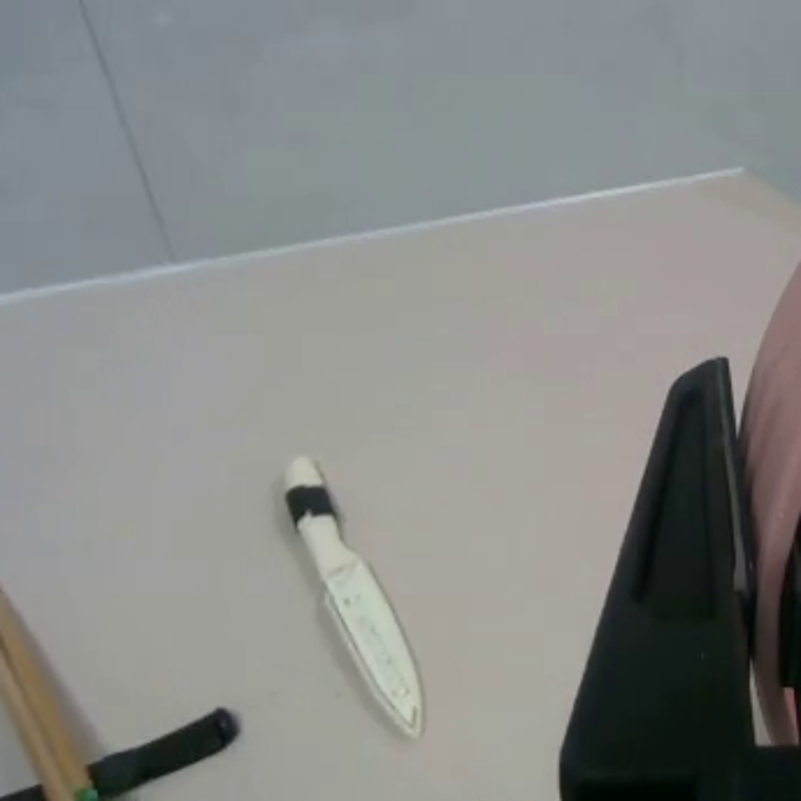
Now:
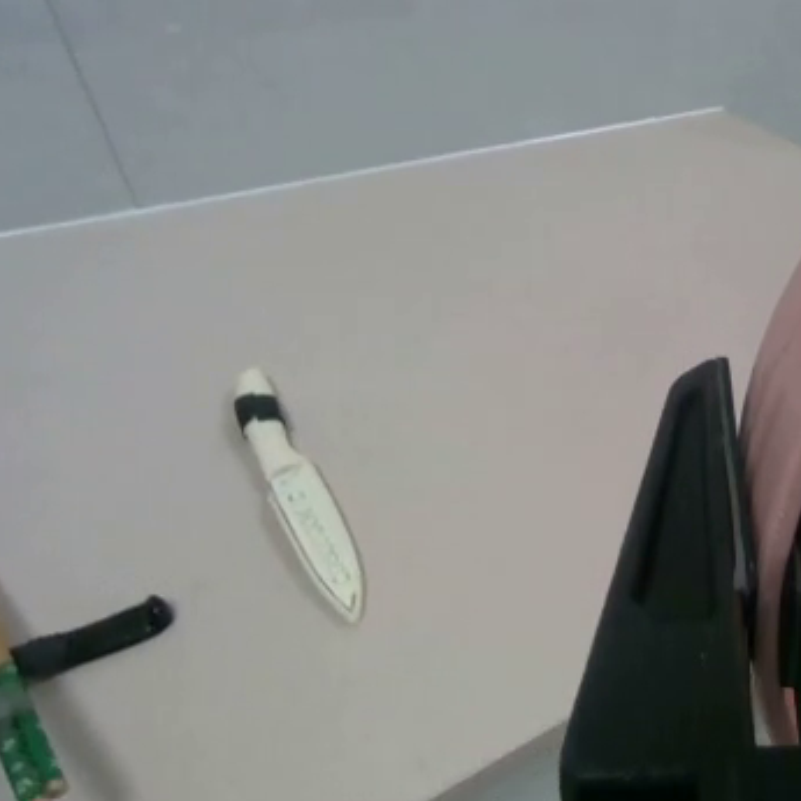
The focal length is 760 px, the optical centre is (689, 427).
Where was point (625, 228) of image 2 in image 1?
[651, 300]
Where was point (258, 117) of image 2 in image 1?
[296, 178]
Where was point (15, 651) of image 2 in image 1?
[91, 769]
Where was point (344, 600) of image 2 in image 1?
[405, 714]
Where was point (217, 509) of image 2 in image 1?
[273, 610]
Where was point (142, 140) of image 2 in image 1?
[182, 200]
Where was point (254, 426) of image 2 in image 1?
[306, 521]
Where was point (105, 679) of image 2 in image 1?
[175, 795]
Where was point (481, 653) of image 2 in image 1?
[537, 773]
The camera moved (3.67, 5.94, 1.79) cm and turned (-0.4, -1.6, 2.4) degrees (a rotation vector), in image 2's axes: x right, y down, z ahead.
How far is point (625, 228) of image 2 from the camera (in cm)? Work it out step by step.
In image 1: (651, 300)
Lens distortion: small
With the camera's turn undone = (651, 300) rotated by (0.4, 1.6, -2.4) degrees = (667, 296)
Shift in y = 296 - 228 = 68 px
Pixels from centre = 296 - 427 = -131 px
Depth = (focal length * move down - pixels from centre * move ahead) / shift = (760 * 5.94 - (-131) * 1.79) / 68 = (4514.4 - (-234.49)) / 68 = 4748.89 / 68 = 69.8 cm
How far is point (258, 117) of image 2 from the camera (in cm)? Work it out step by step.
In image 1: (296, 178)
Lens distortion: small
With the camera's turn undone = (296, 178) rotated by (0.4, 1.6, -2.4) degrees = (312, 192)
Shift in y = 192 - 117 = 75 px
Pixels from centre = 192 - 427 = -235 px
Depth = (focal length * move down - pixels from centre * move ahead) / shift = (760 * 5.94 - (-235) * 1.79) / 75 = (4514.4 - (-420.65)) / 75 = 4935.05 / 75 = 65.8 cm
